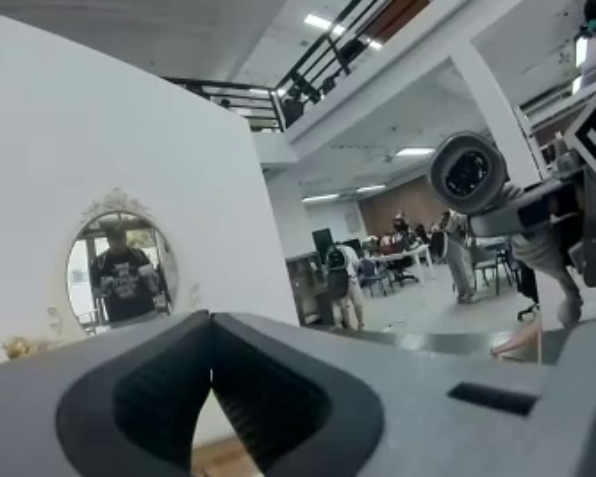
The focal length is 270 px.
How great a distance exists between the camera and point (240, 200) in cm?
132.6

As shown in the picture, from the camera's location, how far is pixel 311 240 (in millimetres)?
4864

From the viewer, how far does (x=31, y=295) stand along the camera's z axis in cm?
66.0

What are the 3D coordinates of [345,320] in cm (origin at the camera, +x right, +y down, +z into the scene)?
(71.4, 120.2, 416.0)

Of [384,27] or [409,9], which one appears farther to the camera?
[384,27]

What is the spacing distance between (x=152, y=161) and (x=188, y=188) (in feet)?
0.688

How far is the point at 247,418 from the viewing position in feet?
0.316

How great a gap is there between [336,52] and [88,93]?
2.928 m

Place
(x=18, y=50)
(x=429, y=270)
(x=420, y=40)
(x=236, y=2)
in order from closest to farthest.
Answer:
(x=18, y=50) → (x=420, y=40) → (x=236, y=2) → (x=429, y=270)

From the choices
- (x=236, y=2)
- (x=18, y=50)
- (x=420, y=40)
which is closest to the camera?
(x=18, y=50)

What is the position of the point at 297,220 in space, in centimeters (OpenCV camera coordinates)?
(-0.9, -30.2, 474.1)

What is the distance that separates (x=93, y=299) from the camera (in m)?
0.834

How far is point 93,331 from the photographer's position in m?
0.817

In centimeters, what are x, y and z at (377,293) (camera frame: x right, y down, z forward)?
(161.9, 112.5, 577.7)

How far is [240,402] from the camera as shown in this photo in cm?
9.8

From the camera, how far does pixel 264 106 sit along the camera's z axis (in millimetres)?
3799

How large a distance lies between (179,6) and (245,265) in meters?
4.991

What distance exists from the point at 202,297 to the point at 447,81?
129.56 inches

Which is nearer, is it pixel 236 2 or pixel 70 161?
pixel 70 161

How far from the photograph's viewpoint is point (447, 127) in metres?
4.768

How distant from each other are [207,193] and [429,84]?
9.146 ft

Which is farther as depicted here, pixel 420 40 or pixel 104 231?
pixel 420 40

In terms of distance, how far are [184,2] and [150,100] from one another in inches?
167.43
